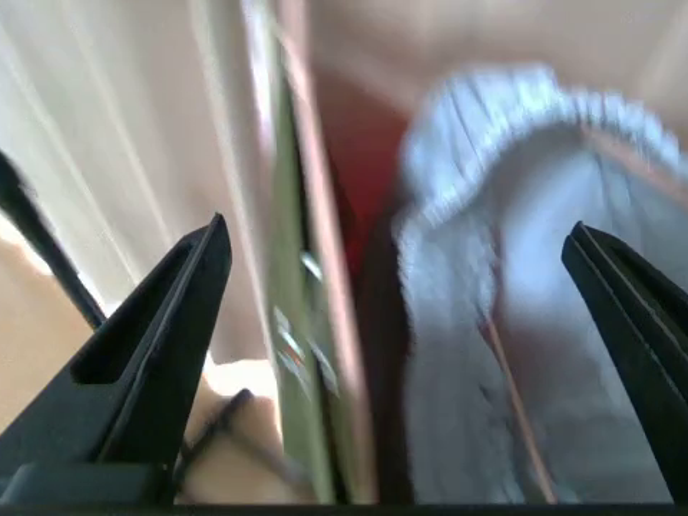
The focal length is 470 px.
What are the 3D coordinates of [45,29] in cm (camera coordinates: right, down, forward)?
(-29.8, -22.9, 47.2)

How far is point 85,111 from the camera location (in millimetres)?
555

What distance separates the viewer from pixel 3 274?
1356 millimetres

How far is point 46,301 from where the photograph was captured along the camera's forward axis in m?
1.298

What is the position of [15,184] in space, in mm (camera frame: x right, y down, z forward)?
(-272, -61, 392)

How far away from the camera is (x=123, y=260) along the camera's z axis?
91.7 centimetres

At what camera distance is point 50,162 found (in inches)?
28.45

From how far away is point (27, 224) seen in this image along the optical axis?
417 millimetres

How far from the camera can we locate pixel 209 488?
40.00 inches

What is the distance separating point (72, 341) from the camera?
1223 millimetres

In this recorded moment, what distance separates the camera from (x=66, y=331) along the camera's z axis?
1.244 meters
